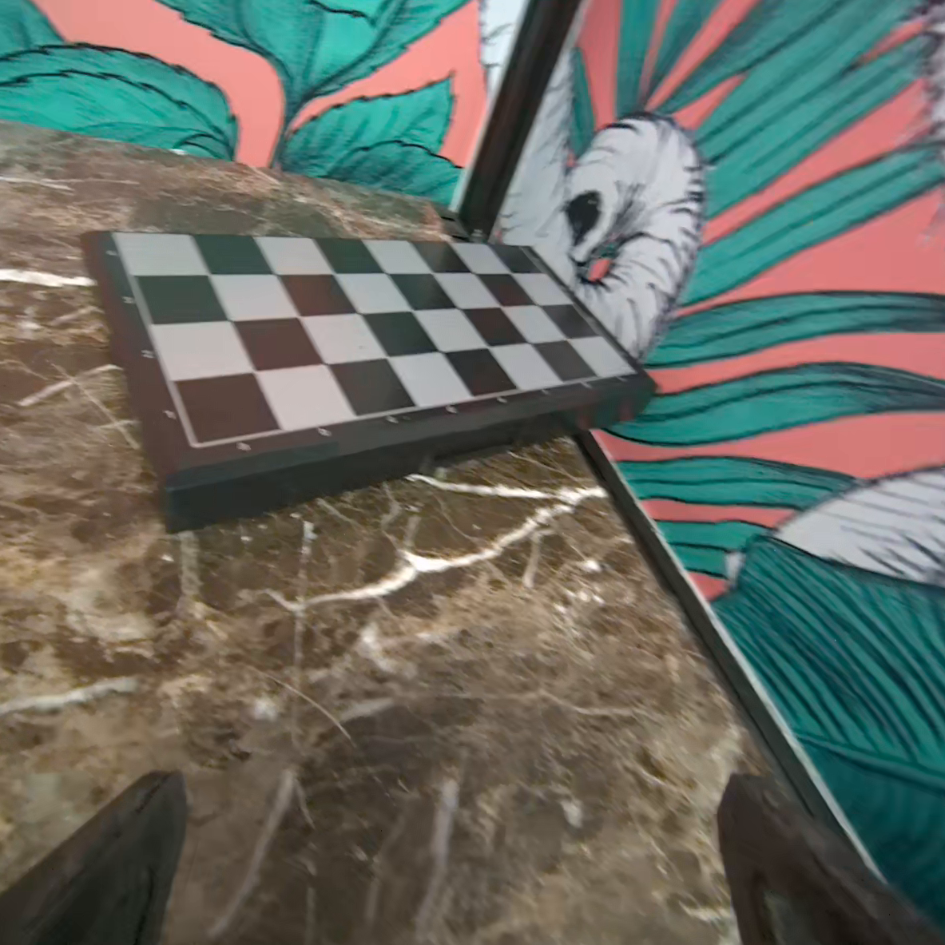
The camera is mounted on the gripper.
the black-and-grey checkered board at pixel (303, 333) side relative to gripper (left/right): left
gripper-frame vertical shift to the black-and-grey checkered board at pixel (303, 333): up: 3.6 centimeters
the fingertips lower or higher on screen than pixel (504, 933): higher
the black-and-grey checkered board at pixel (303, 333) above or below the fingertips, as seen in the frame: above
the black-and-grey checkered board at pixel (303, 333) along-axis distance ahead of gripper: 19.3 centimeters
